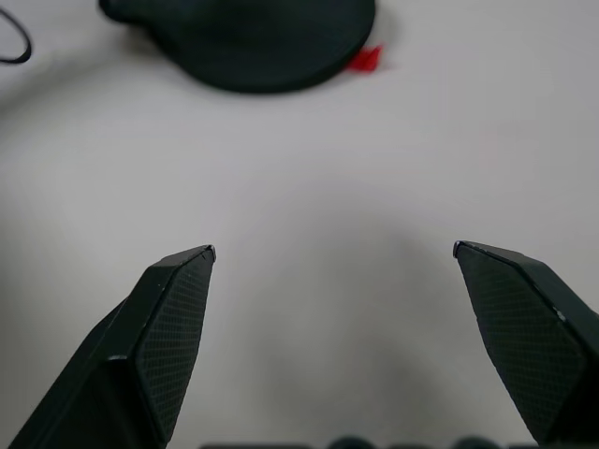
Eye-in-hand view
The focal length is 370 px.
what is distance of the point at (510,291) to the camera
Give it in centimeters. 7.7 cm
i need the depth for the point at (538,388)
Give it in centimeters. 6.9 cm
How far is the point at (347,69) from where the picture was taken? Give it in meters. 0.266 m
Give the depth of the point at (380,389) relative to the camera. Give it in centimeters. 13.3 cm
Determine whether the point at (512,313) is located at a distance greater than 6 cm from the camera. yes
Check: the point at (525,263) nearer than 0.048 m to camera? no
